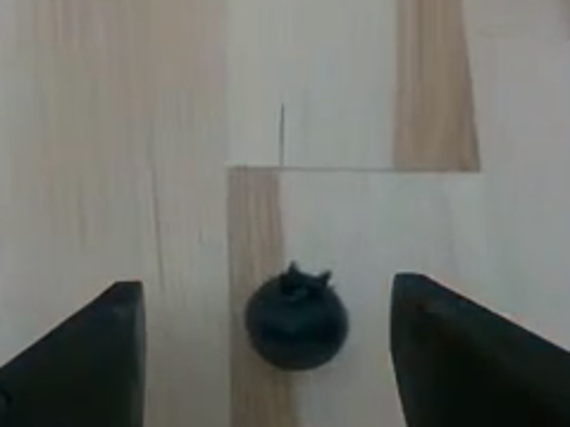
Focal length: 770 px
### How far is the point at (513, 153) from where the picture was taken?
Roughly 13.8 cm.

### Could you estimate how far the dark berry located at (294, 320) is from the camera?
Roughly 11.5 cm.

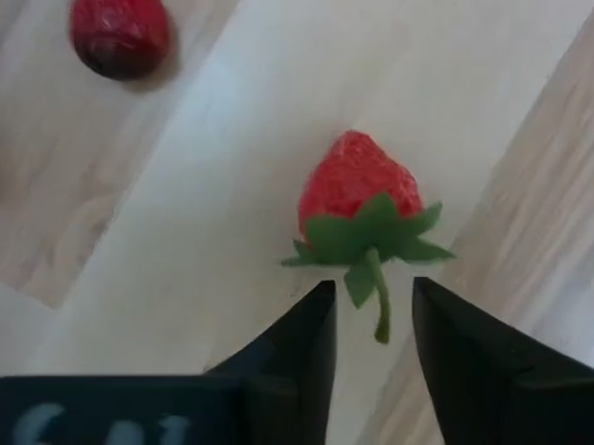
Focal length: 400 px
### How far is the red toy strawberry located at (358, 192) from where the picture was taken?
Roughly 9.4 cm.

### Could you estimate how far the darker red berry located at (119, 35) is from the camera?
Roughly 9.8 cm.

